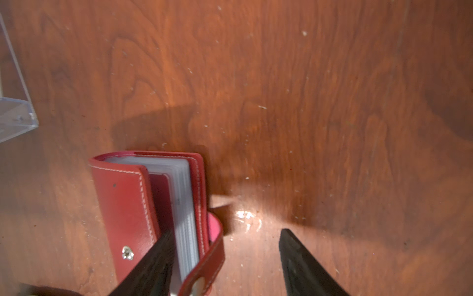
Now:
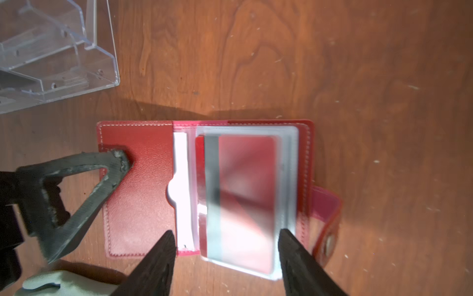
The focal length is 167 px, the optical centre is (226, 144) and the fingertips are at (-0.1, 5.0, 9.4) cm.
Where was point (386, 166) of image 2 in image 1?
[256, 181]
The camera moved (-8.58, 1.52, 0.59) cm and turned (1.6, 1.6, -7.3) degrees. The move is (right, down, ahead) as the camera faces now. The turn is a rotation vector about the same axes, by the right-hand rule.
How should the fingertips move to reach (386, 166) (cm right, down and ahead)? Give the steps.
In image 1: (256, 181)
Lens distortion: small
Without the rotation = (256, 181) rotated by (-1.6, -1.6, 7.3) degrees = (246, 189)
Shift in x = 246 - 386 = -140 px
Pixels from centre = 246 - 226 = 20 px
Depth = (focal length * move right - pixels from centre * move ahead) / shift = (167 * (-8.58) - 20 * 0.59) / (-140) = (-1432.86 - 11.8) / (-140) = -1444.66 / (-140) = 10.3 cm
Right of the camera = (x - centre x) * depth / focal length = (386 - 226) * 10.3 / 167 = 9.9 cm
Down from the camera = (y - centre y) * depth / focal length = (166 - 144) * 10.3 / 167 = 1.4 cm
Offset = (right, down, depth) - fingertips = (9.9, 1.4, 10.3) - (-0.1, 5.0, 9.4) = (10.0, -3.6, 0.9) cm
Would the fingertips close on that exact spot? no
